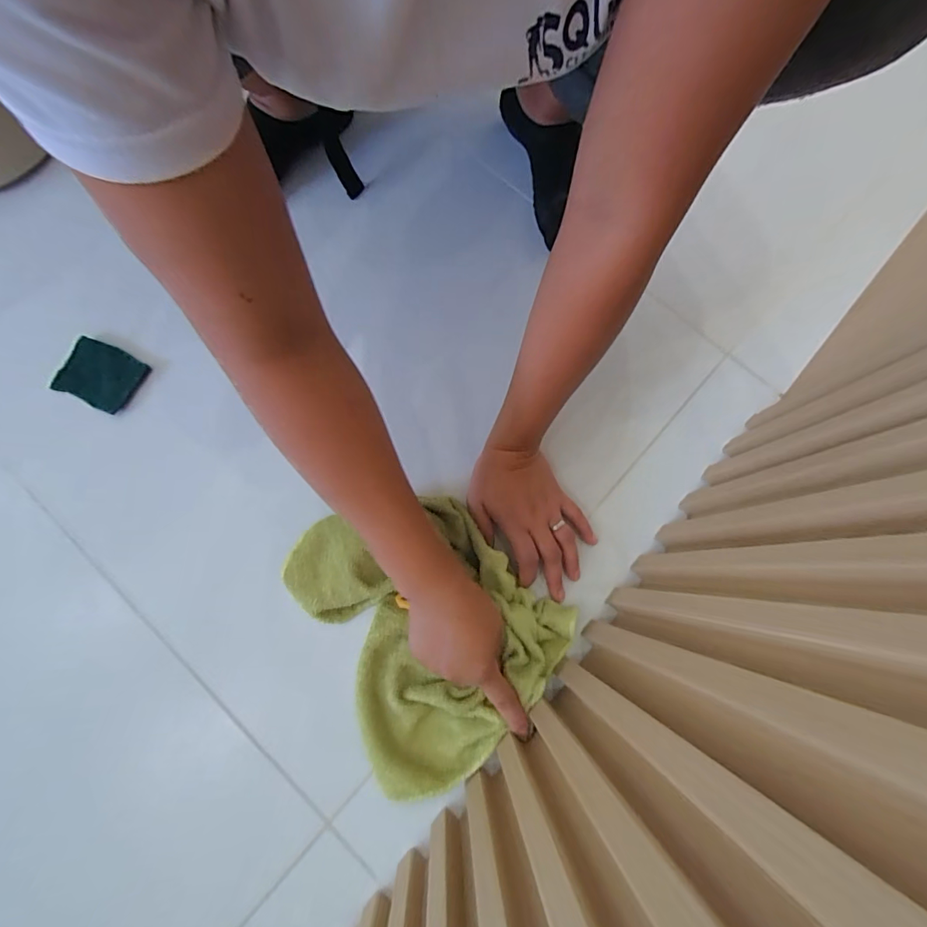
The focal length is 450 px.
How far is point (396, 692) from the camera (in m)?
0.39
